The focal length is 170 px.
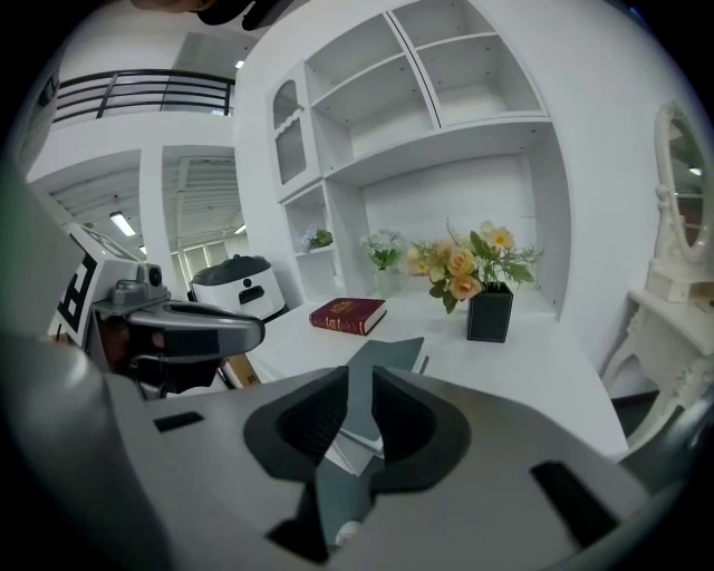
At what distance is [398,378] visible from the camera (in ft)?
0.29

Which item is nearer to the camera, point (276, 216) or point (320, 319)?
point (320, 319)

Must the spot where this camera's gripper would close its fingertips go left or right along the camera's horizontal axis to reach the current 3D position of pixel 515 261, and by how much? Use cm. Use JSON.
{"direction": "right", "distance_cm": 22.0}

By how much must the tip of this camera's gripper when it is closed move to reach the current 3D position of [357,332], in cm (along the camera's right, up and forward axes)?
(0.1, -8.7, 35.6)

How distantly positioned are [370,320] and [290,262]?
3.253 ft

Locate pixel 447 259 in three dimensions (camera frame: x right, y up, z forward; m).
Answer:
(0.136, 0.037, 0.241)

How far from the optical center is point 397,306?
60.8 cm

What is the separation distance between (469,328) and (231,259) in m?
1.20

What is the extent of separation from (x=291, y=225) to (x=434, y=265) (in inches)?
27.62

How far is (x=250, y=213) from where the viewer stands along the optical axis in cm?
140.8

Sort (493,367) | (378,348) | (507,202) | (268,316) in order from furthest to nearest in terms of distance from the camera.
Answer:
(268,316) → (507,202) → (378,348) → (493,367)

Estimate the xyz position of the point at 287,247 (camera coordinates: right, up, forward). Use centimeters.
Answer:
(-55.3, 27.9, 121.3)

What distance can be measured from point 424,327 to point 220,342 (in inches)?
17.93

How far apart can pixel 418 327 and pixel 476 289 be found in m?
0.27

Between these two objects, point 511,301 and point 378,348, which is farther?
point 378,348

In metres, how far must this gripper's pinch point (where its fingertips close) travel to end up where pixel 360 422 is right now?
0.19

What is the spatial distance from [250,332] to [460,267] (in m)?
0.26

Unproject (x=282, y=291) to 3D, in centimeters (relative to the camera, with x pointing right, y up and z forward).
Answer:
(-69.5, -7.4, 144.3)

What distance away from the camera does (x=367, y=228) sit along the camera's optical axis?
0.78 metres

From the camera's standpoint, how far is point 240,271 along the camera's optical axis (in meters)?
0.89

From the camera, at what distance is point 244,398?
0.173 feet

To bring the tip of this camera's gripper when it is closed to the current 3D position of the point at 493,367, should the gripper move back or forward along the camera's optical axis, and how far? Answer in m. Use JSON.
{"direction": "forward", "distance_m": 0.146}

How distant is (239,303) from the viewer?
87.0 cm

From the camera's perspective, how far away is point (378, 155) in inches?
17.01

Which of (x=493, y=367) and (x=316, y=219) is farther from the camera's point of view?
(x=316, y=219)

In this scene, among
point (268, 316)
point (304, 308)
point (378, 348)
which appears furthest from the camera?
point (268, 316)

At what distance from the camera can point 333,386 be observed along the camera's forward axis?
0.09 m
